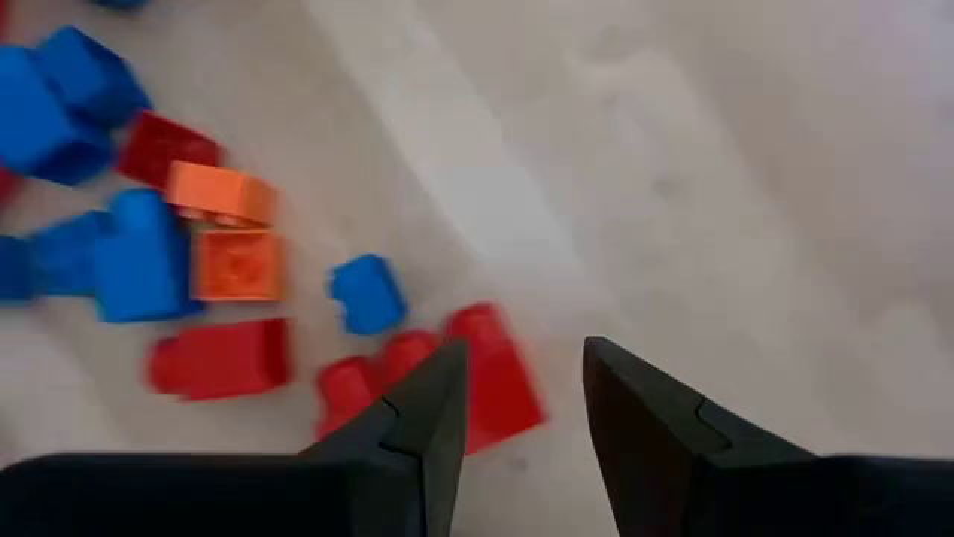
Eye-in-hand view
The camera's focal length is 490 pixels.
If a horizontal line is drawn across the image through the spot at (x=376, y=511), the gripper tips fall above it.
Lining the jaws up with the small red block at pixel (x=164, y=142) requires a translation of 15.5 cm left and 3.4 cm up.
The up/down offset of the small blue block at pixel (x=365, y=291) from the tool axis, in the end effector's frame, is 2.6 cm down.
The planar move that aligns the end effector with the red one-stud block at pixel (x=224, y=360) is 12.0 cm left and 5.3 cm down.
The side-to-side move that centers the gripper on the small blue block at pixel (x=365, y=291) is 6.0 cm left.
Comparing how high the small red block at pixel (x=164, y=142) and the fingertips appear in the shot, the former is higher.
